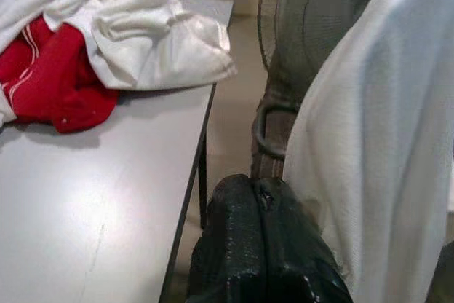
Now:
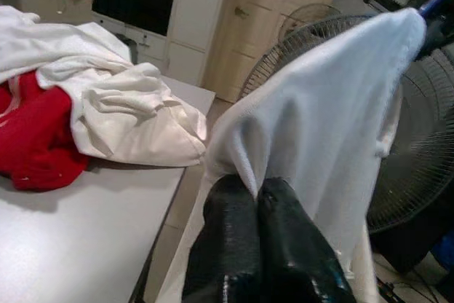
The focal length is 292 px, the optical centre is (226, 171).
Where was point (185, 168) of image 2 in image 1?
[213, 84]
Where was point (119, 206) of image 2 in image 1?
[156, 131]
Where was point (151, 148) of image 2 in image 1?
[174, 68]
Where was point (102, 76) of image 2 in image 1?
[105, 3]
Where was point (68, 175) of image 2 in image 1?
[101, 112]
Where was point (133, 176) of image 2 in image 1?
[164, 101]
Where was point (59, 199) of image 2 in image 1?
[100, 134]
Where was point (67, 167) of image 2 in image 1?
[99, 104]
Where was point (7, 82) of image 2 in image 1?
[22, 34]
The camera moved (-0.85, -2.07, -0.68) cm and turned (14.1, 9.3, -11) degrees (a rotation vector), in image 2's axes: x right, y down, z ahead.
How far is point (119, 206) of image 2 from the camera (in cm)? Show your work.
In image 1: (156, 131)
Lens distortion: small
With the camera's turn undone = (156, 131) rotated by (-14.1, -9.3, 11) degrees = (107, 185)
Shift in y = 185 - 206 = -21 px
Pixels from centre = 185 - 171 = 14 px
Depth = (focal length * move down - pixels from centre * move ahead) / shift = (292 * (-2.07) - 14 * (-0.68)) / (-21) = (-604.44 - (-9.52)) / (-21) = -594.92 / (-21) = 28.3 cm
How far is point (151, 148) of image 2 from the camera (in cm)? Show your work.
In image 1: (174, 68)
Lens distortion: small
With the camera's turn undone = (174, 68) rotated by (-14.1, -9.3, 11) degrees = (142, 129)
Shift in y = 129 - 148 = -19 px
Pixels from centre = 129 - 171 = -42 px
Depth = (focal length * move down - pixels from centre * move ahead) / shift = (292 * (-2.07) - (-42) * (-0.68)) / (-19) = (-604.44 - 28.56) / (-19) = -633 / (-19) = 33.3 cm
